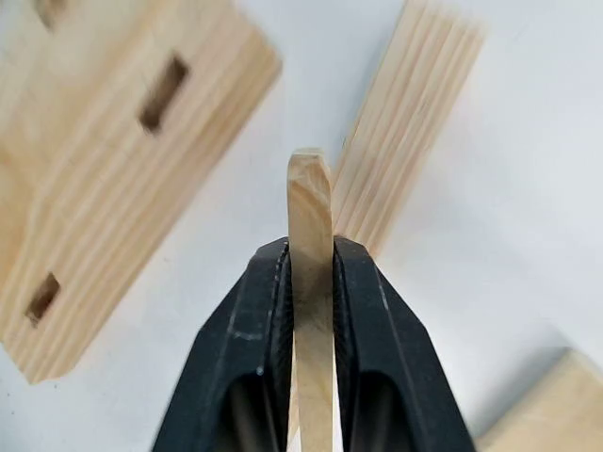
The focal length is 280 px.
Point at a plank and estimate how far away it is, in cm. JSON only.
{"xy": [434, 46], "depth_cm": 14.4}
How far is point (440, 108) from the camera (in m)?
0.147
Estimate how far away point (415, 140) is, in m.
0.150
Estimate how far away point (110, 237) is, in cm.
16.1
